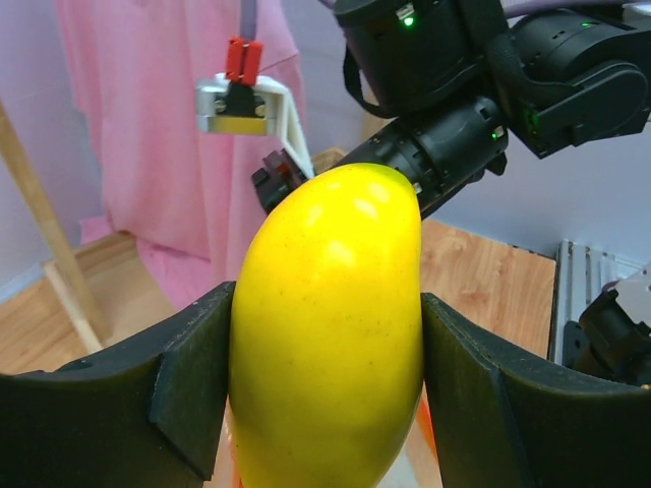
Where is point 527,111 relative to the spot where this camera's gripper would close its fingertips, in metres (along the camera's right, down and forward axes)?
(0.100, -0.088, 0.050)

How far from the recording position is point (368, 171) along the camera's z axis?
12.4cm

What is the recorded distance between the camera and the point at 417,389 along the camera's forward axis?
11.8 cm

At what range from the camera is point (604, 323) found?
0.432m

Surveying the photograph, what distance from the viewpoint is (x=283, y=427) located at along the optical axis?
0.107 metres

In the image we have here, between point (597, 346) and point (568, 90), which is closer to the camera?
point (568, 90)

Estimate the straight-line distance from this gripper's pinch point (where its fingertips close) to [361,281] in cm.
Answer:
4.8

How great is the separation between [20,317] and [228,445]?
0.347m

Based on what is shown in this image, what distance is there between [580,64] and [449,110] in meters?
0.065

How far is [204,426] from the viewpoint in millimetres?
105

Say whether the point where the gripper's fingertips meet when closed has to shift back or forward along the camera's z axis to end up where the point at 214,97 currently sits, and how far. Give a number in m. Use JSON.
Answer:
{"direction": "forward", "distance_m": 0.039}

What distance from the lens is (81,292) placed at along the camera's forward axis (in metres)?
0.449

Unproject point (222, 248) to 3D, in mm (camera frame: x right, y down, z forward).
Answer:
(-115, 1, 419)

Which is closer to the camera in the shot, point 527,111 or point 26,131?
point 527,111

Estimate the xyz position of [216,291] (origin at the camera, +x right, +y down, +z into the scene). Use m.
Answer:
(-0.039, 0.015, 0.135)

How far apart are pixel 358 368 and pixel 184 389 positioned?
4.2 cm

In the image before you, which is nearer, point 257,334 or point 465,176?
point 257,334

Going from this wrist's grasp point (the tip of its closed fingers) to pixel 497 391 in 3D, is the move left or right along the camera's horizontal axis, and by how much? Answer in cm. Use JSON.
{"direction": "right", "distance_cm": 3.2}

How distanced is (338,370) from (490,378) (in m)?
0.038

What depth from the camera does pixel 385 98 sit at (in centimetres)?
20.8

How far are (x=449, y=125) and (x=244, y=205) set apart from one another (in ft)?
0.615

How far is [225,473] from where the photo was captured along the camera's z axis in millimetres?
406

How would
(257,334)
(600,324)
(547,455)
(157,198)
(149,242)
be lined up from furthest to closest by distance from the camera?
(149,242) > (157,198) > (600,324) > (257,334) > (547,455)

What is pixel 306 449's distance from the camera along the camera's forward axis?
0.350 ft

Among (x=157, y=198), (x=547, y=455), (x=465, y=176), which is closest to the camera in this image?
(x=547, y=455)

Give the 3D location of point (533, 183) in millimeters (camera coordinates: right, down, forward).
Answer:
(361, -115, 707)

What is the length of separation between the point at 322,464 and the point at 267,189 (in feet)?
0.477
